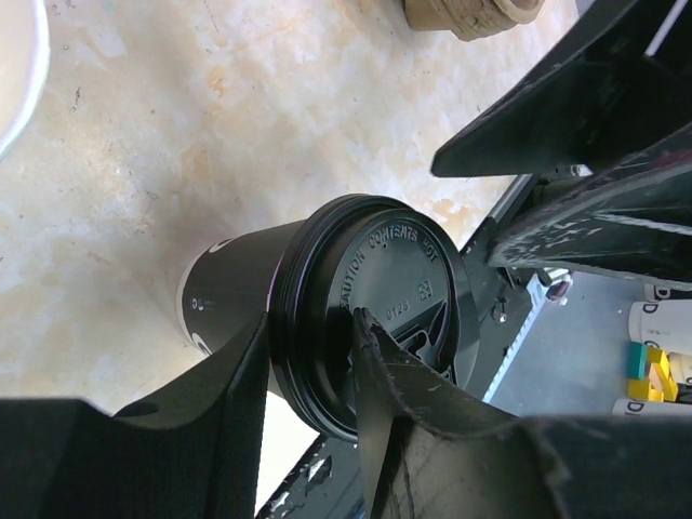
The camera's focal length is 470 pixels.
1. depth of the surface at (155, 47)
Answer in cm.
21.9 cm
2. camera to the surface at (237, 495) distance pls
Answer in cm.
8.1 cm
3. Next: the surface at (489, 168) or the surface at (172, 395), which is closer to the camera?
the surface at (172, 395)
4. Which lies at the greater depth: the surface at (346, 43) or the surface at (665, 160)?
the surface at (346, 43)
